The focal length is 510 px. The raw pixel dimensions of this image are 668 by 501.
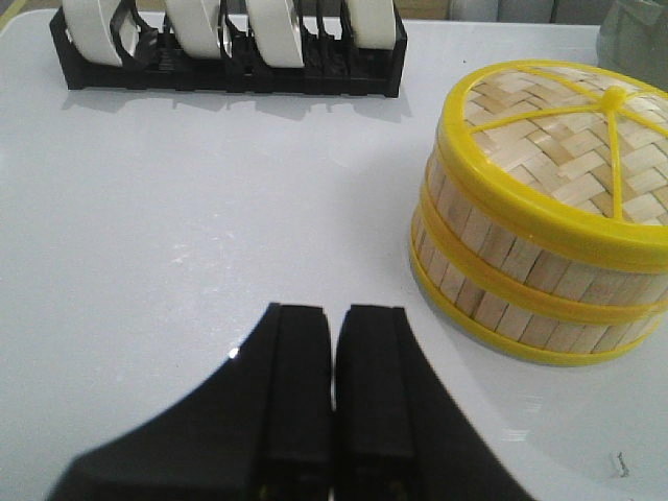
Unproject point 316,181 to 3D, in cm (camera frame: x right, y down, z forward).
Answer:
(-1.9, -4.8, 53.4)

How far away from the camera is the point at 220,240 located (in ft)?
1.512

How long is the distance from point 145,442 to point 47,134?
57.9cm

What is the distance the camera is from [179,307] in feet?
1.335

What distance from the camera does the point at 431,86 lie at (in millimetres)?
687

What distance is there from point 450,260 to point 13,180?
0.420m

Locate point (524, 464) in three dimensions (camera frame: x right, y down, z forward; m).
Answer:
(0.126, 0.158, 0.343)

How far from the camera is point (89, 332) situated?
0.385 m

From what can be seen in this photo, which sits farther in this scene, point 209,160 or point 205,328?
point 209,160

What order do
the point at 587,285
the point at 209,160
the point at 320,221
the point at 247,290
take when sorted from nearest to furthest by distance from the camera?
the point at 587,285
the point at 247,290
the point at 320,221
the point at 209,160

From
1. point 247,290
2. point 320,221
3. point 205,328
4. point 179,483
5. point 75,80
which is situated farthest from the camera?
point 75,80

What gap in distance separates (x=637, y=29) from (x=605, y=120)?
0.386 m

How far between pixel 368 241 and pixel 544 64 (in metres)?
0.213

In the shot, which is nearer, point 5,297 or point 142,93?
point 5,297

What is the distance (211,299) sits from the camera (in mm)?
415

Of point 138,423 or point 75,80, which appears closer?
point 138,423

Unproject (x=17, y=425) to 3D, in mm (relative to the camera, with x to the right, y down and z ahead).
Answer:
(-206, 129, 335)

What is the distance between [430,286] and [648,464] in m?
0.190

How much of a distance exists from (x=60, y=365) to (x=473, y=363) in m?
0.302

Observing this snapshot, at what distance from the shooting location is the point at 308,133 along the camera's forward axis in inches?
23.36

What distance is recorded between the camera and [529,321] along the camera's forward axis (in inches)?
14.61

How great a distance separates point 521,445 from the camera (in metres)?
0.352

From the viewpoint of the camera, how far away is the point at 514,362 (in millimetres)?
397
